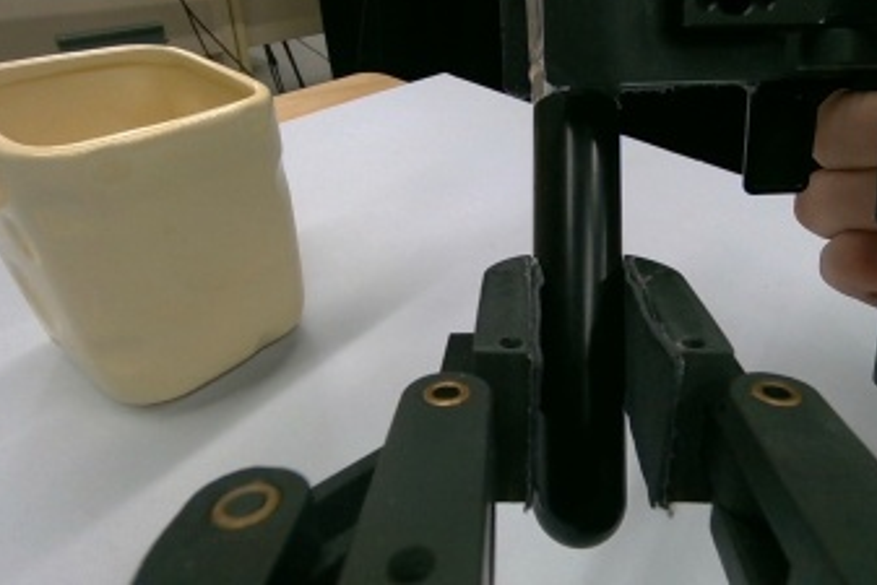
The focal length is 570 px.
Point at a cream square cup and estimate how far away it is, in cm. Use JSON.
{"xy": [131, 204], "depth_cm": 16.7}
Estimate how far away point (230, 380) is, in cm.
23.3
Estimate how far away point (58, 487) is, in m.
0.19
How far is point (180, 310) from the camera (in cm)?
19.7
